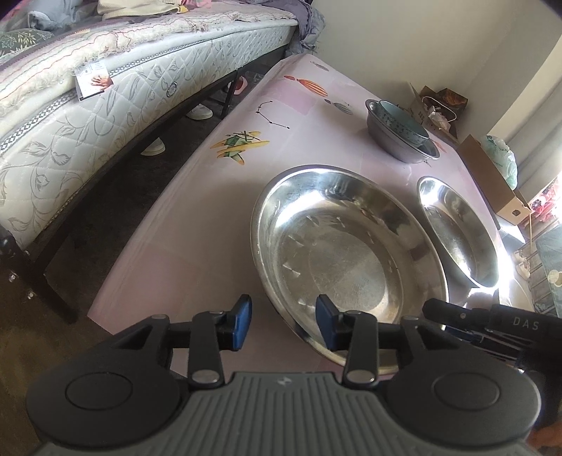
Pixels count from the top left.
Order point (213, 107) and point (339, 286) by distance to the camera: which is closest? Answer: point (339, 286)
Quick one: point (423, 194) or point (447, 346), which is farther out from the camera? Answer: point (423, 194)
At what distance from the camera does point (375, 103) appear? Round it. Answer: 0.42 m
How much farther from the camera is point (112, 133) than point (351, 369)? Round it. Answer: 0.34 m
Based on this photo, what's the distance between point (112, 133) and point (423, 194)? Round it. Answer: 0.57 m
